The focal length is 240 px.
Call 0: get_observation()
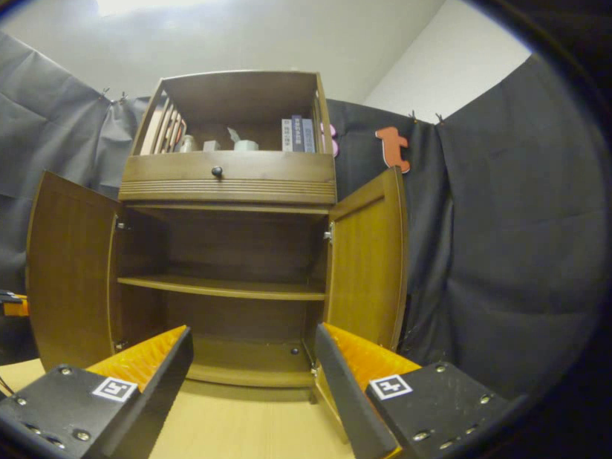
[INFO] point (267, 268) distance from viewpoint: 817 millimeters
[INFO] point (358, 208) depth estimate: 408 millimeters
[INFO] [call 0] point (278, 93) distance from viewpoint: 816 millimeters
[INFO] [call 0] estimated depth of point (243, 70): 679 millimeters
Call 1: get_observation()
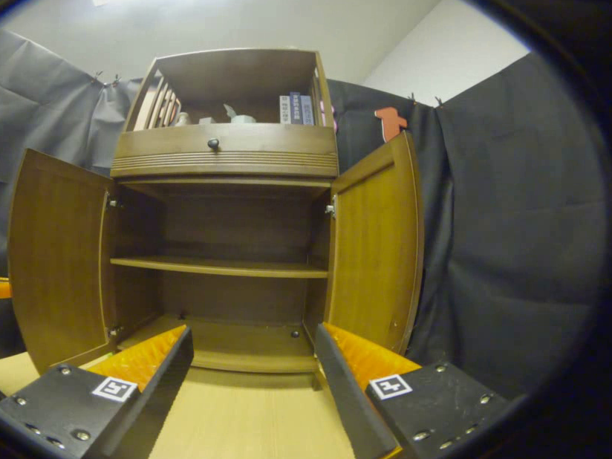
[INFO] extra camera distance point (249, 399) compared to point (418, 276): 177 millimeters
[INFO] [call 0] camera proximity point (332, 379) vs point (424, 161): point (332, 379)
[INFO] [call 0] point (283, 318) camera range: 830 millimeters
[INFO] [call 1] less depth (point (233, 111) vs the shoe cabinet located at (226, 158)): the shoe cabinet located at (226, 158)
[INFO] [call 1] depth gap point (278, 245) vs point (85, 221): 465 millimeters
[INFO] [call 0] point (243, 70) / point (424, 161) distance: 987 millimeters
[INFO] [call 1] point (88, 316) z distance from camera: 320 millimeters
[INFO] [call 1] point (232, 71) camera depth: 713 millimeters
